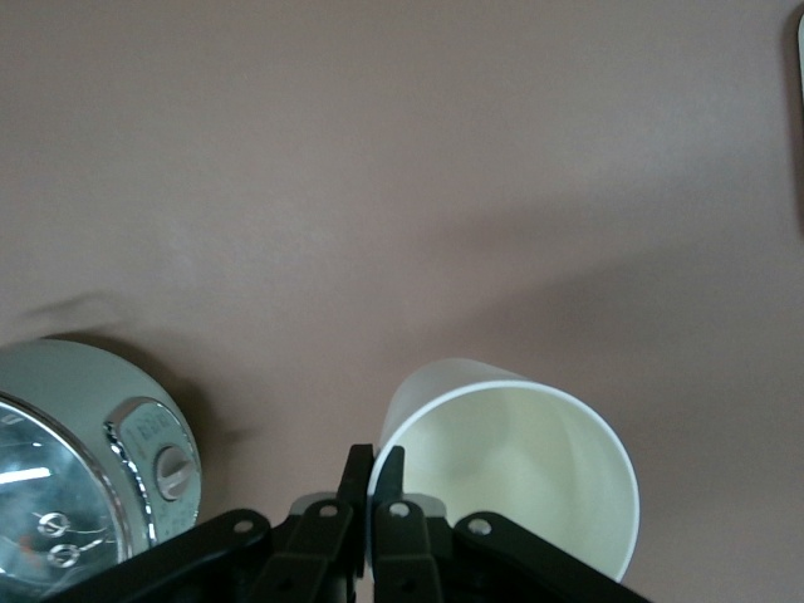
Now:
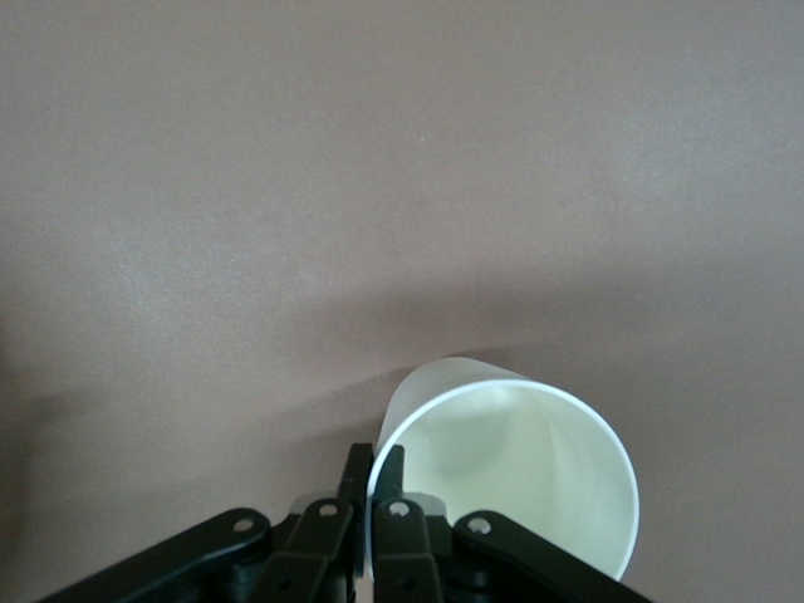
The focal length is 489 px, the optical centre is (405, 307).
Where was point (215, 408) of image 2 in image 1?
[311, 435]
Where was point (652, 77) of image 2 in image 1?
[528, 263]
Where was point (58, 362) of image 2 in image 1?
[238, 415]
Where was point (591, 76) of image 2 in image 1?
[494, 265]
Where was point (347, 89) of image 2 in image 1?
[367, 280]
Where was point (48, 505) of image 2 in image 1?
[238, 479]
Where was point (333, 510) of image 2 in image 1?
on the gripper
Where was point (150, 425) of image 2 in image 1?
[281, 443]
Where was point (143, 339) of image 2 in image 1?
[276, 404]
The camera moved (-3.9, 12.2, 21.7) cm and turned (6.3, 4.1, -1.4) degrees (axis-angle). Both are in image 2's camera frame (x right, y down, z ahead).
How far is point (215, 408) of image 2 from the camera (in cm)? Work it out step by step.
In image 1: (311, 435)
Lens distortion: small
With the camera's turn undone = (311, 435) rotated by (-6.3, -4.1, 1.4) degrees = (266, 494)
Disparity in y = 494 − 408 = 86 px
Pixels from centre = 494 − 307 = 187 px
Depth = (focal length × move down − pixels from centre × move ahead) ÷ disparity = (489 × 12.2 − 187 × 21.7) ÷ 86 = (5965.8 − 4057.9) ÷ 86 = 1907.9 ÷ 86 = 22.2 cm
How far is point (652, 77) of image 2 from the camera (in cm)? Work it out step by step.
In image 1: (528, 263)
Lens distortion: small
With the camera's turn undone = (528, 263) rotated by (-6.3, -4.1, 1.4) degrees = (491, 320)
Disparity in y = 320 − 77 = 243 px
Pixels from centre = 320 − 307 = 13 px
Depth = (focal length × move down − pixels from centre × move ahead) ÷ disparity = (489 × 12.2 − 13 × 21.7) ÷ 243 = (5965.8 − 282.1) ÷ 243 = 5683.7 ÷ 243 = 23.4 cm
